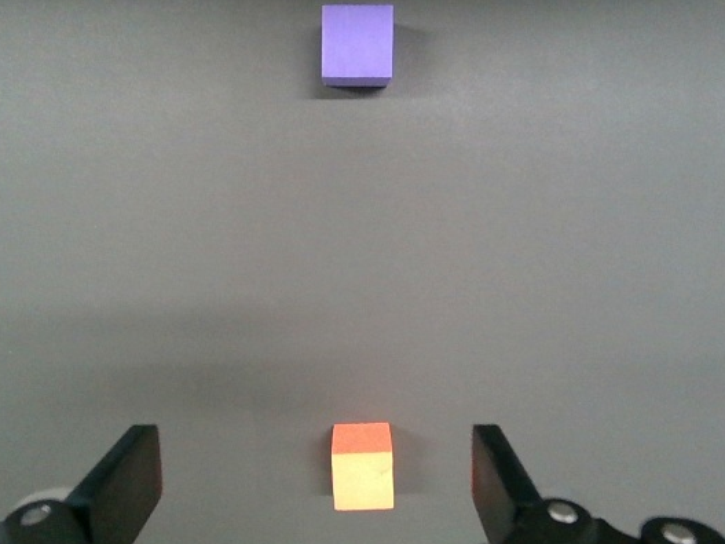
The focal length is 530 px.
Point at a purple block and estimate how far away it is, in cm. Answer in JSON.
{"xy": [356, 32], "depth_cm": 45.7}
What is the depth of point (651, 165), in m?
0.526
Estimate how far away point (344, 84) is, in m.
0.502
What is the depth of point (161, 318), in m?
0.563
